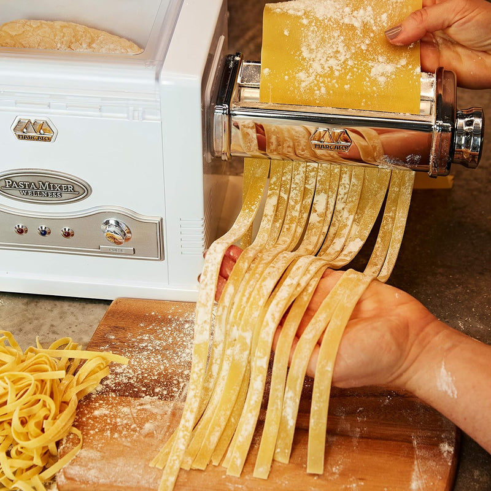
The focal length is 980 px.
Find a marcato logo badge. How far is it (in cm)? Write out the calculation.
Location: (34, 129)
Edge pixels: (11, 127), (57, 132)
Size in the image = √((57 - 11)² + (132 - 127)²) = 46 px
Real size ≈ 4.0 cm
Depth = focal length × real size / size in the image = 980 × 4.0 / 46 = 85.2 cm
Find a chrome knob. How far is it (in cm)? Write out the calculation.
Location: (469, 137)
Edge pixels: (466, 166), (471, 107)
Size in the image = √((471 - 466)² + (166 - 107)²) = 59 px
Real size ≈ 5.2 cm
Depth = focal length × real size / size in the image = 980 × 5.2 / 59 = 86.4 cm
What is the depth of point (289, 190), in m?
0.972
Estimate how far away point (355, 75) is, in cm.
87.0
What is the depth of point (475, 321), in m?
0.962
